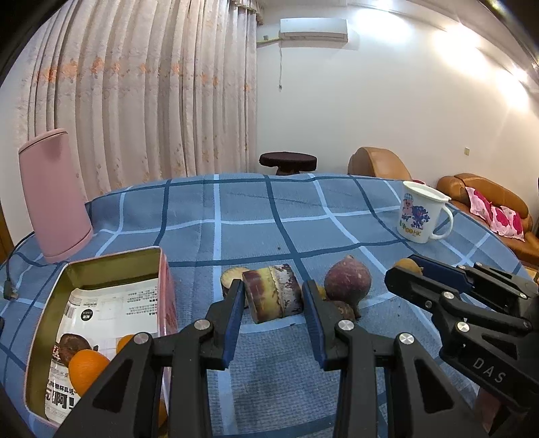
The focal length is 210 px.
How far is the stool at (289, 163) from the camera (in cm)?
213.3
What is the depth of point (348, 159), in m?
2.308
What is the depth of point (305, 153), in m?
2.418
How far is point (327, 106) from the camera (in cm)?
206.6
